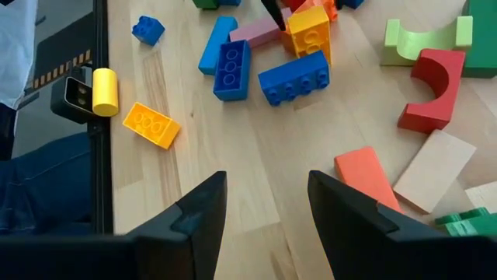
If this image were projected onto a thin translucent screen, which side of the yellow block located at (106, 105) would the orange block located at (358, 166) seem to be on, left or right, to someone standing behind the screen?
Answer:
Left.
If they were exactly equal in size, which would fill less of the frame: the red arched block located at (437, 69) or the yellow block located at (106, 105)?
Answer:
The yellow block.
If the orange block located at (358, 166) were turned to face the yellow block located at (106, 105), would it be facing to the right or left in the photo?
Answer:
Left.
In pixel coordinates where y counts downward from the top row, which of the orange block located at (358, 166) or the yellow block located at (106, 105) has the smaller y value?
Answer:
The yellow block.
Does the yellow block located at (106, 105) miss out on being the more distant of it and the orange block located at (358, 166) from the lens?
Answer:
No.
Is the red arched block located at (437, 69)'s pixel x-coordinate less than half the image width?
Answer:
No.
